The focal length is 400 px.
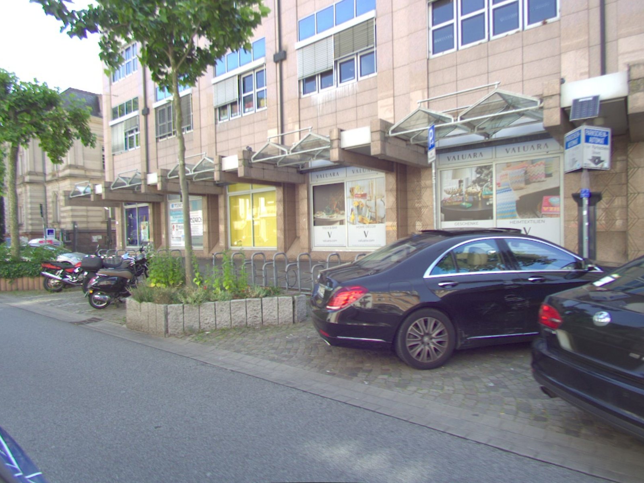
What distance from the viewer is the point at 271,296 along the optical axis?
6.90 meters

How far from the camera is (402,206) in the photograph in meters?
14.1

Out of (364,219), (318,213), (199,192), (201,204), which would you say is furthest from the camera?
(201,204)

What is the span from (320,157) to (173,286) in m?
7.61

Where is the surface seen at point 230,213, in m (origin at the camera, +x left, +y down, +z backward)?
(4.55, -1.38, -20.00)

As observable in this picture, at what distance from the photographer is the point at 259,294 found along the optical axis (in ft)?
22.4

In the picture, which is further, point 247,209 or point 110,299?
point 247,209

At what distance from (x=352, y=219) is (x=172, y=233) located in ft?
41.1

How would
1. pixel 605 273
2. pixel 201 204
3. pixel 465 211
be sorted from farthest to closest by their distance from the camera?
pixel 201 204 > pixel 465 211 > pixel 605 273

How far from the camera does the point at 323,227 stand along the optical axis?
16069mm

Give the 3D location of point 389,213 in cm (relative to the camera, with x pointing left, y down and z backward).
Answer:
(-233, -94, -1393)

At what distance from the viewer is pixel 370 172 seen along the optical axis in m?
14.5

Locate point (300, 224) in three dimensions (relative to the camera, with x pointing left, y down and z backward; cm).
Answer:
(96, -72, -1753)

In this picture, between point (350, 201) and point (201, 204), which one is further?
point (201, 204)

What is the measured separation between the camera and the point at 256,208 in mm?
19288

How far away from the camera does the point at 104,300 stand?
906 cm

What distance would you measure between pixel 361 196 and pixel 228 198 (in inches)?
311

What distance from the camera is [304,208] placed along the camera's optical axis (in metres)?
16.3

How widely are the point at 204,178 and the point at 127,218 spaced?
11.0m

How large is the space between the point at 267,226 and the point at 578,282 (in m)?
16.5

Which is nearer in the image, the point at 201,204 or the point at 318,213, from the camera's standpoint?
the point at 318,213

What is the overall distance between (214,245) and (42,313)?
11772 millimetres

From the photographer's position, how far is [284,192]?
17.2 meters
